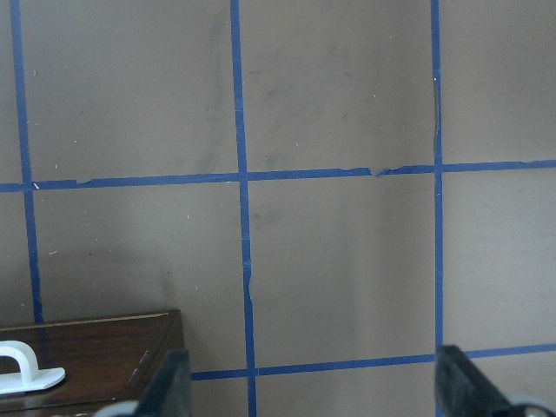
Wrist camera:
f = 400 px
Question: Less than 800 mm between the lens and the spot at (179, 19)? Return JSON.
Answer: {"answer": true}

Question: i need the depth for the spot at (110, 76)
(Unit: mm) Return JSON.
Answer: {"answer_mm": 454}

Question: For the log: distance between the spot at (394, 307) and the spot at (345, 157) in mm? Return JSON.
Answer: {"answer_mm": 197}

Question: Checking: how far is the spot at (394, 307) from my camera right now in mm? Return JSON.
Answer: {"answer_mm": 503}

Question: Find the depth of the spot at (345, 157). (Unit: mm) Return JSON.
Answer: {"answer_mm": 483}

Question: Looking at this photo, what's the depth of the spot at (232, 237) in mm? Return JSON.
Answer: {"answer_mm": 480}

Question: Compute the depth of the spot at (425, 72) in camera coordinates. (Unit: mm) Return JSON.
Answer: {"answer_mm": 482}

